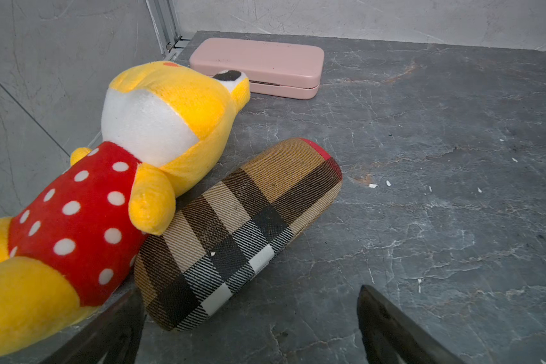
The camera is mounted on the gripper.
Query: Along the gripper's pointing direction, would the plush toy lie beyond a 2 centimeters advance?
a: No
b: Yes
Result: a
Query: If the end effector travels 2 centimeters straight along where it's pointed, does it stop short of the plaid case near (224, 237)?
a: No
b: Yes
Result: b
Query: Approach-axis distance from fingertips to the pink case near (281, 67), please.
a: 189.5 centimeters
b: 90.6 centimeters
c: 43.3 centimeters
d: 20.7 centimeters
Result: d
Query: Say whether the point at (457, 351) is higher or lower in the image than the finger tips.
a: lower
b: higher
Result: a
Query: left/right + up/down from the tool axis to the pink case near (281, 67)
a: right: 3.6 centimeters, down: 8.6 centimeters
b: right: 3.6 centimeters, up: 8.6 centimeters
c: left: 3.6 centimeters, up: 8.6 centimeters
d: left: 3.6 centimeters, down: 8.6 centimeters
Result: b
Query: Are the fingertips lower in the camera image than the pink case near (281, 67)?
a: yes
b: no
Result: a
